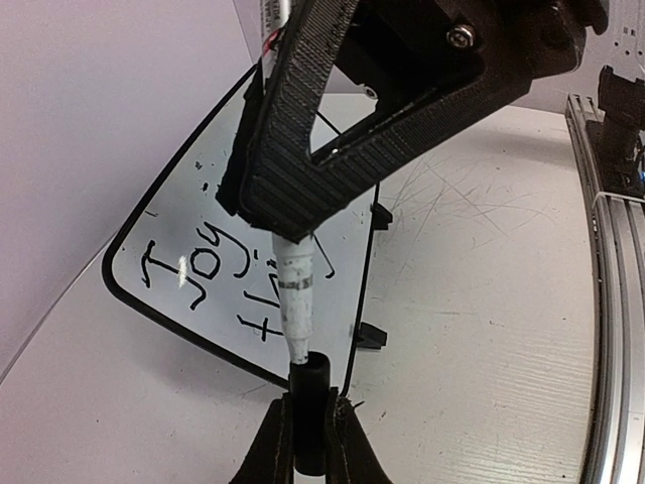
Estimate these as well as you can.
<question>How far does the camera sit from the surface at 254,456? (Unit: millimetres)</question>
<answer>About 61 millimetres.</answer>
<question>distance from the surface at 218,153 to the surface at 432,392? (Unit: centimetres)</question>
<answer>roughly 27.2 centimetres</answer>
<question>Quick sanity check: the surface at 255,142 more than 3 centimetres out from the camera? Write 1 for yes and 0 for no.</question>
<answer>1</answer>
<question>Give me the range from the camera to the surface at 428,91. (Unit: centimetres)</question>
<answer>I'd estimate 8.3 centimetres.</answer>
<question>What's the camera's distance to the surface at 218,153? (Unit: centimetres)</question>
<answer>Roughly 26.6 centimetres.</answer>
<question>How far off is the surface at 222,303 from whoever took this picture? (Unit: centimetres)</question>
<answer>I'd estimate 22.1 centimetres.</answer>
